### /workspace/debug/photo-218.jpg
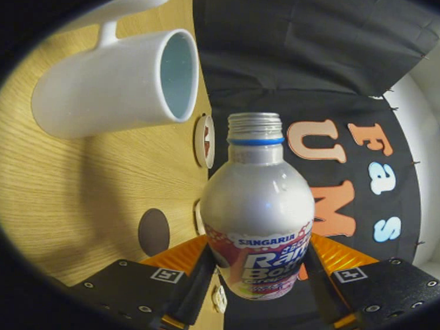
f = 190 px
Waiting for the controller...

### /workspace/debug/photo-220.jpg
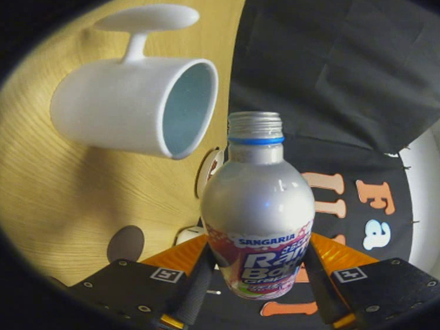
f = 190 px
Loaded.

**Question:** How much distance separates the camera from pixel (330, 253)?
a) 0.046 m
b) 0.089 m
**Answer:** b)

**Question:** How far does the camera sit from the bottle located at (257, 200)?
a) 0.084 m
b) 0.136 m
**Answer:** a)

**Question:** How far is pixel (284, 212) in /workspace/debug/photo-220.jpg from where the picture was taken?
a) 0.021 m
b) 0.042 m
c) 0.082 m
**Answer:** c)

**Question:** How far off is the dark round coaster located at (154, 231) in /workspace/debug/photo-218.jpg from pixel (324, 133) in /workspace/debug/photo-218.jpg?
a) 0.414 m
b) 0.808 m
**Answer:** b)

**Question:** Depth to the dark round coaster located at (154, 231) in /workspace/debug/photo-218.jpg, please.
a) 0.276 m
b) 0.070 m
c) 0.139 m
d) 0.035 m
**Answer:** a)

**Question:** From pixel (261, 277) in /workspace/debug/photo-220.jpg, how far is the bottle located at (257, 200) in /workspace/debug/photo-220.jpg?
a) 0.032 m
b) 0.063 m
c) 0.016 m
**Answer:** b)

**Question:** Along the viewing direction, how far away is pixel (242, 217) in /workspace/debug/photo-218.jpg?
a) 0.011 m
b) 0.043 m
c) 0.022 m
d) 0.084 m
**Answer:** d)

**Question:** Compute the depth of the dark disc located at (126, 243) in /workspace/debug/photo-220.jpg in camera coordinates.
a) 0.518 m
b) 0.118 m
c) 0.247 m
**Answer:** c)

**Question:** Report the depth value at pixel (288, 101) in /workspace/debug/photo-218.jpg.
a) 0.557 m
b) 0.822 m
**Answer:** b)

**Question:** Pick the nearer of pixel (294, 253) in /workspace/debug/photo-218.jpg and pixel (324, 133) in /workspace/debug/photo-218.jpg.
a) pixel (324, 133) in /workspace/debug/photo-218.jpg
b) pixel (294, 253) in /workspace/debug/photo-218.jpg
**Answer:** b)

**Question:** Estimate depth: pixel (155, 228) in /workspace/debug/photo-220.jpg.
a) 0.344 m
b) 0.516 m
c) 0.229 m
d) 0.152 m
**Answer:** a)

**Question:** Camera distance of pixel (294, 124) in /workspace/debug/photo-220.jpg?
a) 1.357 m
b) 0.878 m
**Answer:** b)

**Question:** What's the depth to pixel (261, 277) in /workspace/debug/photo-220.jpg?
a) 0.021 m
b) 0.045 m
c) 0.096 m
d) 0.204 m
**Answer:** c)

